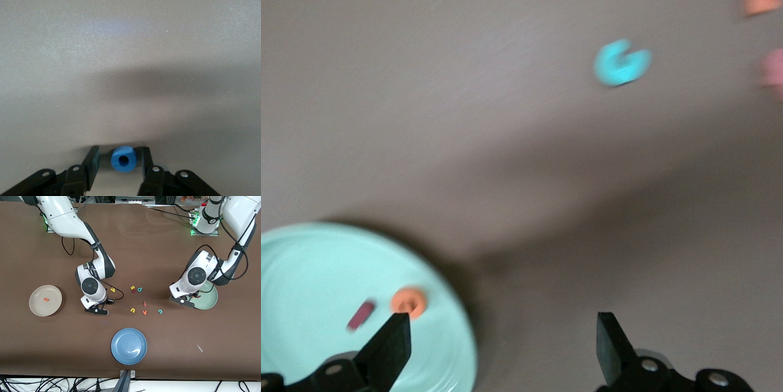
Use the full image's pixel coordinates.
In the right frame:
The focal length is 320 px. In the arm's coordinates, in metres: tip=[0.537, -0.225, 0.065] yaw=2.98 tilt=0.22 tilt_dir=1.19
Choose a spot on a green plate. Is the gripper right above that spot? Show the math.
Green plate: pixel (310, 269)
Going straight down, the gripper lands at: (514, 255)
Offset right in the image ≈ -0.154 m
Offset up in the image ≈ -0.009 m
Image right, in the arm's axes = (cos(yaw), sin(yaw)) = (cos(2.98), sin(2.98)) = (-0.987, 0.161)
Image up, in the arm's axes = (-sin(yaw), cos(yaw)) = (-0.161, -0.987)
Move = offset right × image right + offset up × image up = -0.154 × (-0.987, 0.161) + (-0.009) × (-0.161, -0.987) = (0.153, -0.016) m
Goal = tip + move = (0.537, -0.225) + (0.153, -0.016) = (0.690, -0.241) m
Length of the move = √(0.153² + (-0.016)²) = 0.154 m
Lined up (within 0.02 m)? 0.154 ≥ 0.02, so no
